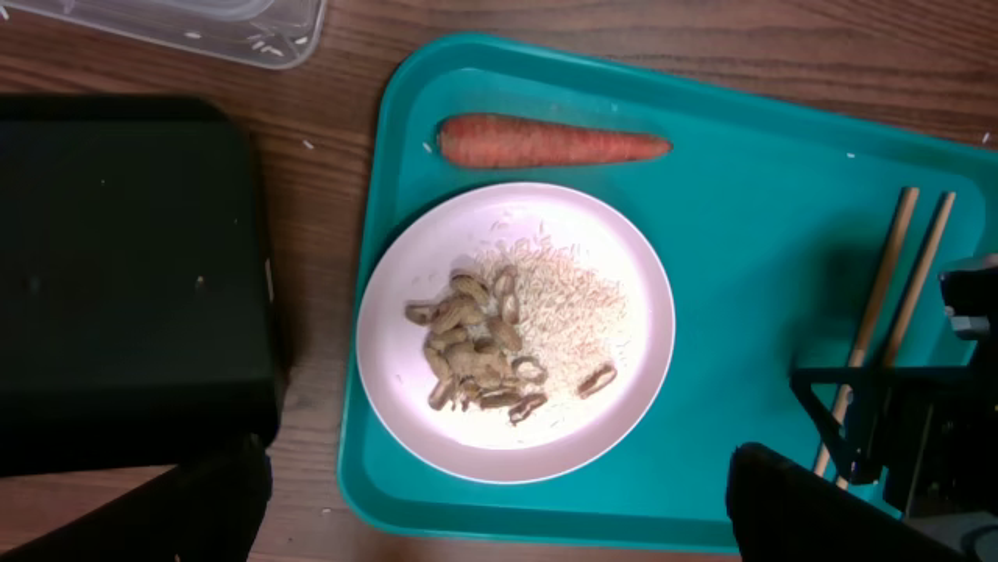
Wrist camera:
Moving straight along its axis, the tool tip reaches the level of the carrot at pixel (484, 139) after 19.0 centimeters.
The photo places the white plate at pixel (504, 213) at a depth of 28.5 centimeters.
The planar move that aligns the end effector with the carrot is 0.8 centimeters left and 2.4 centimeters up.
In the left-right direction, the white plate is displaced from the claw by 0.2 centimeters right.
